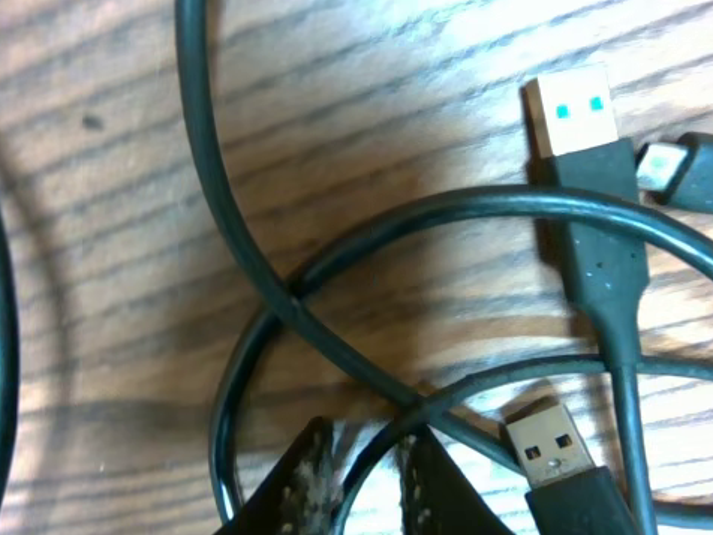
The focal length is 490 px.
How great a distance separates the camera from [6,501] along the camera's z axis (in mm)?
99

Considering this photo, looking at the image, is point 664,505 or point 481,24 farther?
point 664,505

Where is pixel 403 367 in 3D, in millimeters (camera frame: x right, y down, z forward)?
(9, 19, 92)

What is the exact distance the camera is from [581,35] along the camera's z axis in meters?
0.08

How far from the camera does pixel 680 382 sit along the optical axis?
9.3cm

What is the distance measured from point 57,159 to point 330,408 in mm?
65

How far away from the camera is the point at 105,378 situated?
9.3 centimetres

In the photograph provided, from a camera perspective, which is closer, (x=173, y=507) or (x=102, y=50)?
(x=102, y=50)

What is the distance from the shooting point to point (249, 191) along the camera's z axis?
0.275ft

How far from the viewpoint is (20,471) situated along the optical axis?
3.84 inches

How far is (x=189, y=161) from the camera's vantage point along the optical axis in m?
0.08

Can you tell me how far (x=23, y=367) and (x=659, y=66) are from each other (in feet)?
0.41

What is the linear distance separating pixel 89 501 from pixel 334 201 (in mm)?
79

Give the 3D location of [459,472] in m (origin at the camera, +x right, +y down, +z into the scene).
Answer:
(0.015, 0.029, 0.069)

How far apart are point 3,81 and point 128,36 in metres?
0.02

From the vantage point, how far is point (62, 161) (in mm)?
83

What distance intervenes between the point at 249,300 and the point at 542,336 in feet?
0.18

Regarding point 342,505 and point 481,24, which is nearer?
point 481,24

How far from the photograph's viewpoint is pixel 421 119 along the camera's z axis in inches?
3.19

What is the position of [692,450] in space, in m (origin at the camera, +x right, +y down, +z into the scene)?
(0.069, 0.037, 0.096)

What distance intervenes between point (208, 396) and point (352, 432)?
0.094 ft
